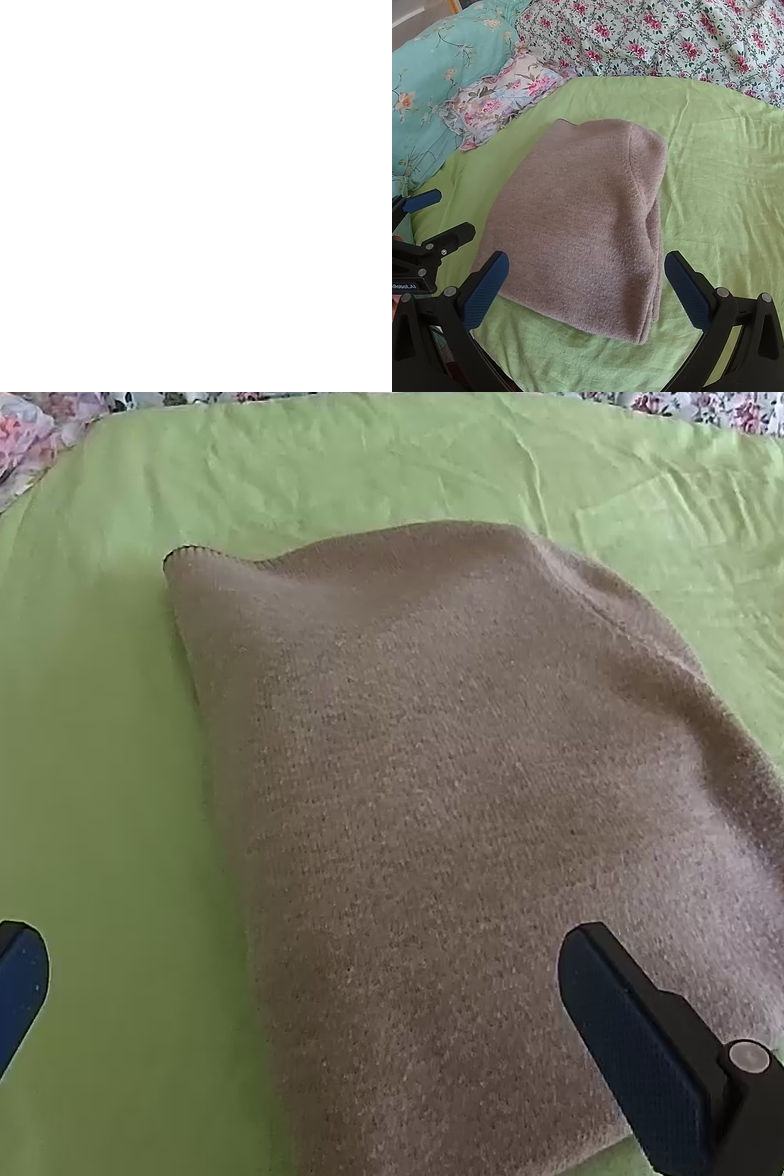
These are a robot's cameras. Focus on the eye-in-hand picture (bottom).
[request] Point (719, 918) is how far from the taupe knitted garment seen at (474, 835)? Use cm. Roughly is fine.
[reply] 10 centimeters
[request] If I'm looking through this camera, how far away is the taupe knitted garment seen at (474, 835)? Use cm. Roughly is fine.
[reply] 19 centimeters
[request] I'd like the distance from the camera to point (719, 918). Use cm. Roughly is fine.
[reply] 20 centimeters
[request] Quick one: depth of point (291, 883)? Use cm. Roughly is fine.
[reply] 18 centimeters
